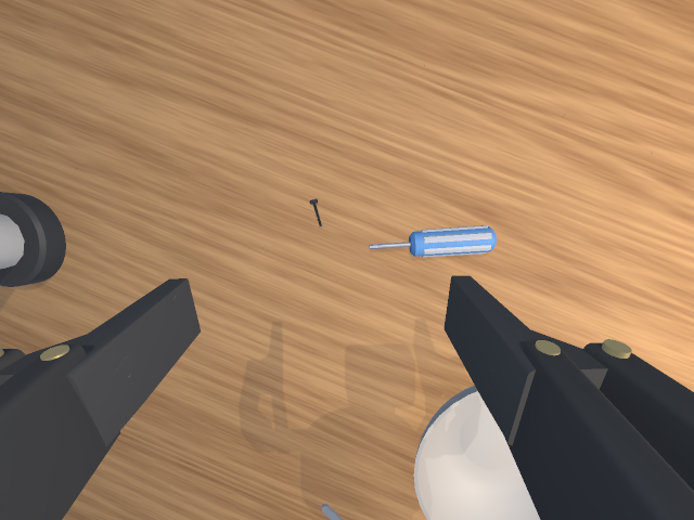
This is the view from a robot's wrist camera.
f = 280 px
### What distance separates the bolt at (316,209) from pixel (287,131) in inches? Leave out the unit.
2.8

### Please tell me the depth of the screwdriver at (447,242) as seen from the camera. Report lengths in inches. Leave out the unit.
8.8

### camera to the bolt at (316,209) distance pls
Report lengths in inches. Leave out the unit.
9.7

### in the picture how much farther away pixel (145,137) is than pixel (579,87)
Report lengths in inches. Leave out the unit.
1.3

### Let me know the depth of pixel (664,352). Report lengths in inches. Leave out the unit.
9.5

